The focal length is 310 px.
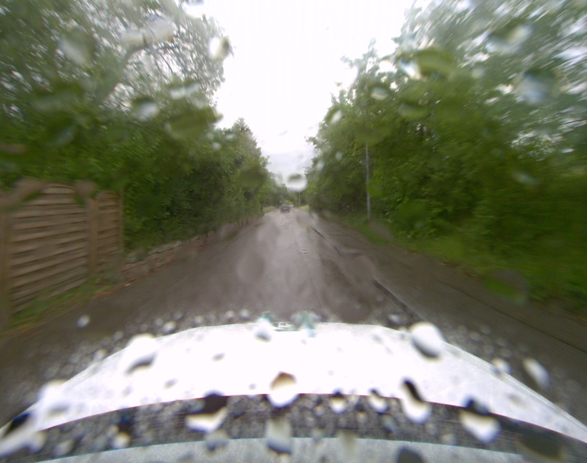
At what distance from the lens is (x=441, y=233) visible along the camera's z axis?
800 centimetres

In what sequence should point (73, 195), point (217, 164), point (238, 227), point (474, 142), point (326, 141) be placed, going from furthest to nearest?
point (238, 227) > point (326, 141) > point (217, 164) > point (474, 142) > point (73, 195)

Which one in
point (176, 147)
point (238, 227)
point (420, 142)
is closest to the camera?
point (176, 147)

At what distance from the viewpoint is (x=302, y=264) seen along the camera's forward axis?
8366 mm

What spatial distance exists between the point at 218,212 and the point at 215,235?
1.34 m

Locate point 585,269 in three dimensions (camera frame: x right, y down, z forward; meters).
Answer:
(3.69, 0.46, 4.17)

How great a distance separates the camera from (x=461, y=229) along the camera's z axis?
24.9ft

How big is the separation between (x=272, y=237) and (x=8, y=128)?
10.8 m

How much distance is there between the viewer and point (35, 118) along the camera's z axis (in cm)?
641

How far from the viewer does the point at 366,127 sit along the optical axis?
34.4ft

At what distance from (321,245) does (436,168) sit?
16.7 feet

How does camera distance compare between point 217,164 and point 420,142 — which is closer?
point 420,142

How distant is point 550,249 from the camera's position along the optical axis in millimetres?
4813

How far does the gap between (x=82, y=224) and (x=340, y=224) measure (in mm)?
16213

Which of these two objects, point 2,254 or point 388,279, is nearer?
point 2,254

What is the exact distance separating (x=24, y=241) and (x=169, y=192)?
599cm

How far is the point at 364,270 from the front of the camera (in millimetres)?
6932

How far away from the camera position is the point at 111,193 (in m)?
6.36

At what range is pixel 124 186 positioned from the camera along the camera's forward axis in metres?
6.72

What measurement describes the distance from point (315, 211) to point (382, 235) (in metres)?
26.1

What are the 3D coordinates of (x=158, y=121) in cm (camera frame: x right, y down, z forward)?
(-308, -245, 679)

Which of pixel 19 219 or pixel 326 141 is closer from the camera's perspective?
pixel 19 219

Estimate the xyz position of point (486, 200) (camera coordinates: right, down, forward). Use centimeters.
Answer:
(343, -56, 571)
